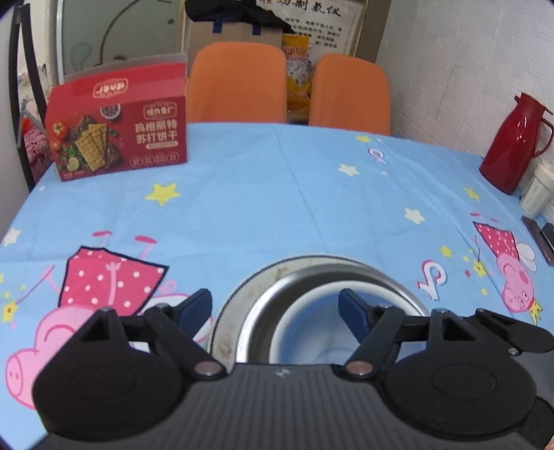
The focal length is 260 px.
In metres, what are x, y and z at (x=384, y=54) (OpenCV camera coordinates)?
(0.548, -0.975, 1.111)

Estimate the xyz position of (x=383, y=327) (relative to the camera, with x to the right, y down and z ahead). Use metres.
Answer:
(0.035, 0.035, 0.082)

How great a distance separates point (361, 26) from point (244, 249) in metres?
1.453

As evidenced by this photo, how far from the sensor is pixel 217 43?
71.4cm

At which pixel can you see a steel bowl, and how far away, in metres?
(267,312), 0.150 metres

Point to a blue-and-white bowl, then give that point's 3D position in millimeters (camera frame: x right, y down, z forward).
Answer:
[305, 332], at (13, 66, 158)

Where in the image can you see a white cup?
[537,190]

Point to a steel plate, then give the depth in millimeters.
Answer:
(235, 305), 181 millimeters

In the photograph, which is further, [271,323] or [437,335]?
[271,323]

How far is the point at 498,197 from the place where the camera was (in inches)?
19.36

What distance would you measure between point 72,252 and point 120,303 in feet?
0.335

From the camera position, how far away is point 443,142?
2.802 ft

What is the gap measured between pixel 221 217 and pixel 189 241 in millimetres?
51

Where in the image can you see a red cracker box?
(118, 135)

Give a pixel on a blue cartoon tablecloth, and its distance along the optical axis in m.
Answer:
(277,194), 0.342 m

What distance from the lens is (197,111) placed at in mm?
807

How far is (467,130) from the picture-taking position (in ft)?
2.359

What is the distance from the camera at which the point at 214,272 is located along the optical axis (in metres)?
0.239

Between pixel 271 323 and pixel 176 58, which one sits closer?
pixel 271 323

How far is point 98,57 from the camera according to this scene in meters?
0.886

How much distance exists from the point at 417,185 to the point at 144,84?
1.564ft

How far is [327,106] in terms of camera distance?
90.4cm

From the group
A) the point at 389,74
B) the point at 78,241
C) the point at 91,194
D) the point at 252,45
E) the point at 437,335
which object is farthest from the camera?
the point at 389,74
